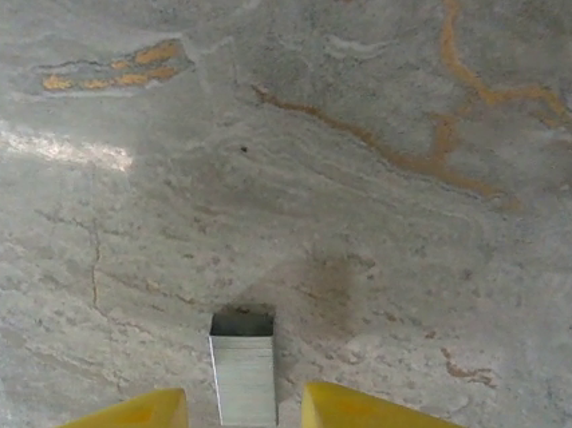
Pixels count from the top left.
Operator: The surface at (524, 228) from the surface at (180, 375), distance? Report lengths in m. Roughly is fine.
Robot: 0.07
Operator: Say how far the surface at (198, 158) is from the surface at (525, 4). Report lengths in m. Roughly is fine.
Robot: 0.05
Operator: Relative to the camera, is the surface at (180, 375) farther off than the surface at (525, 4)? Write 1 for yes and 0 for no.
Robot: 1
Operator: depth of the surface at (524, 228)
Report lengths in m. Roughly is fine.
Robot: 0.09
